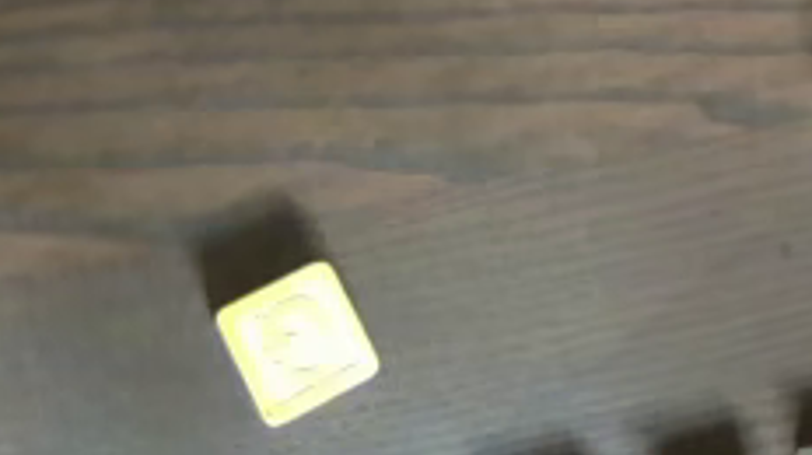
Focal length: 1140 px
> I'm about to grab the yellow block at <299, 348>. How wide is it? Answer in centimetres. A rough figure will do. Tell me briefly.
The estimated width of the yellow block at <299, 348> is 3 centimetres.
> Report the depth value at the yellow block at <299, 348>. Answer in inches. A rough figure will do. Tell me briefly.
The yellow block at <299, 348> lies at roughly 11 inches from the camera.
